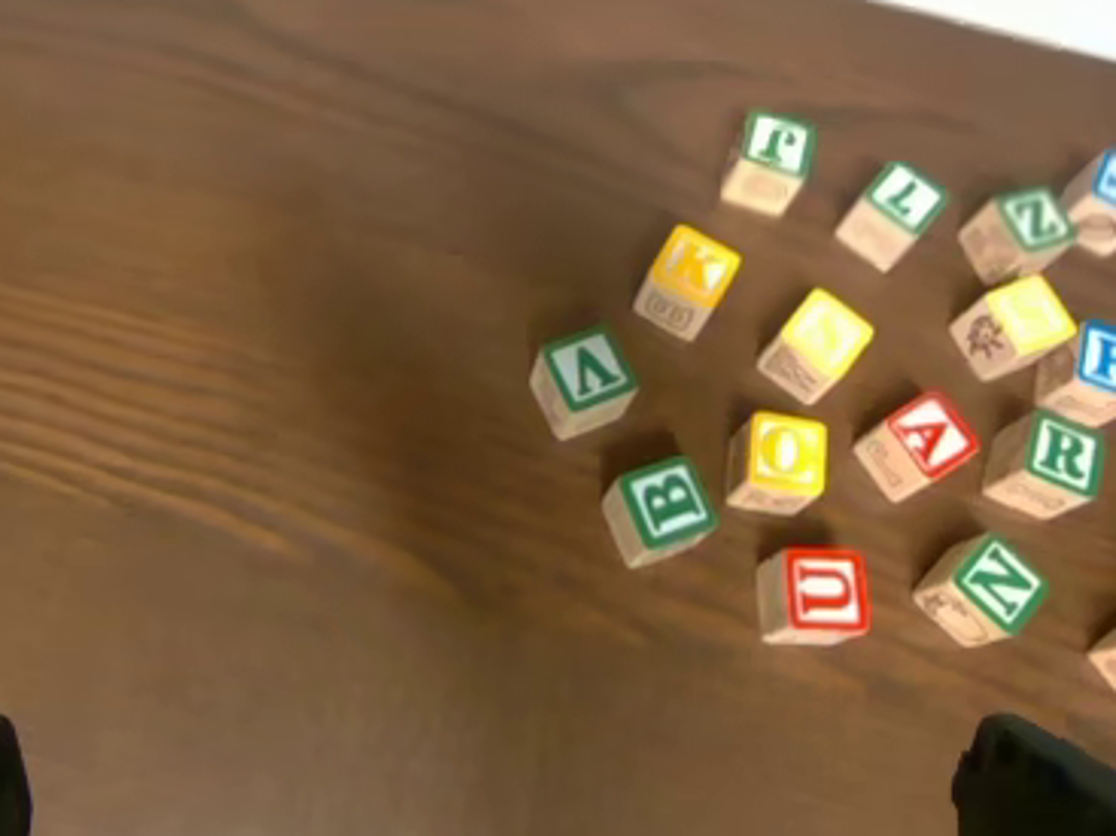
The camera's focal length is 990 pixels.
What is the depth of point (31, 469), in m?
0.380
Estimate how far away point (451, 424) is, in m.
0.402
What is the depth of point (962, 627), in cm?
37.9
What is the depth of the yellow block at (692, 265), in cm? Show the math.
Physical span ≈ 3.1 cm
Edges: (661, 250), (729, 284)
Span in pixels = √((729 - 661)² + (284 - 250)²) = 76 px
Depth = focal length × physical span / span in pixels = 990 × 3.1 / 76 = 40.4 cm
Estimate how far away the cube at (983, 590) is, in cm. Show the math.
Physical span ≈ 4.0 cm
Edges: (946, 631), (1018, 553)
Span in pixels = √((1018 - 946)² + (631 - 553)²) = 106 px
Depth = focal length × physical span / span in pixels = 990 × 4.0 / 106 = 37.4 cm
